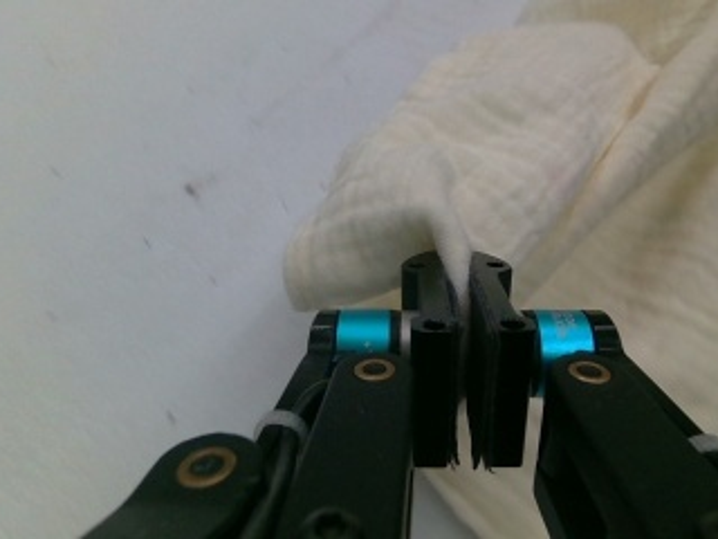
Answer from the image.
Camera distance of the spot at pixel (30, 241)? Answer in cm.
Roughly 19.6cm
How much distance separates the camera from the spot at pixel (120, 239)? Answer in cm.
Roughly 19.3cm
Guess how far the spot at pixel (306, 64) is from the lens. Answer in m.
Roughly 0.237m
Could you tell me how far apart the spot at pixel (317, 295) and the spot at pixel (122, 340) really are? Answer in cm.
Roughly 6.8cm
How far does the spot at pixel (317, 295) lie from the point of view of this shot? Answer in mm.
Roughly 169mm
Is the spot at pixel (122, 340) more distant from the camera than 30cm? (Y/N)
N
